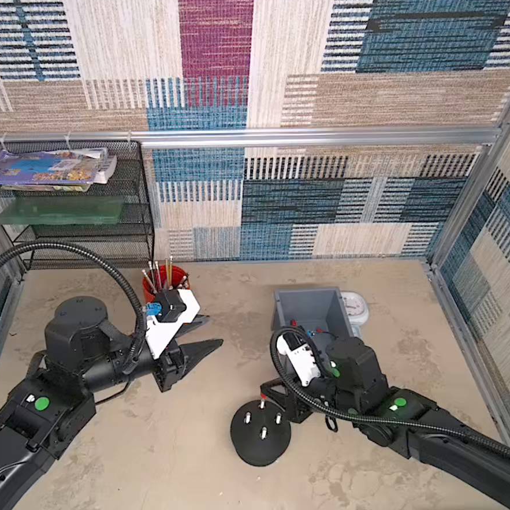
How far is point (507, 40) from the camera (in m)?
0.830
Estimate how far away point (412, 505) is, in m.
0.829
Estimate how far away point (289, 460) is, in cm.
88.3
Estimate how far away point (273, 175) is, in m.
1.067
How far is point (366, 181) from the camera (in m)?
1.084
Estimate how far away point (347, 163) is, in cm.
104.3
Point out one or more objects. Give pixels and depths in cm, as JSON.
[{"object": "black wire shelf rack", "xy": [99, 223], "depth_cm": 95.7}, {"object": "red pen cup", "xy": [164, 279], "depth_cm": 102.2}, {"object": "colourful book on shelf", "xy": [77, 170], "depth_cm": 83.1}]
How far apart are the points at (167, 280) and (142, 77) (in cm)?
42.4
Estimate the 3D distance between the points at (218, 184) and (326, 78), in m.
0.334
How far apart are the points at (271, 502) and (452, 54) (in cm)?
93.1
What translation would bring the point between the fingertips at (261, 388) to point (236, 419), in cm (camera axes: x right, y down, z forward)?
-4.2, 7.3, 6.7
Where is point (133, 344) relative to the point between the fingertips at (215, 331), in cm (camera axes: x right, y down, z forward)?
-10.4, 1.2, -6.9
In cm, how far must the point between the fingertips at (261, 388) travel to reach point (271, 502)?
22.8
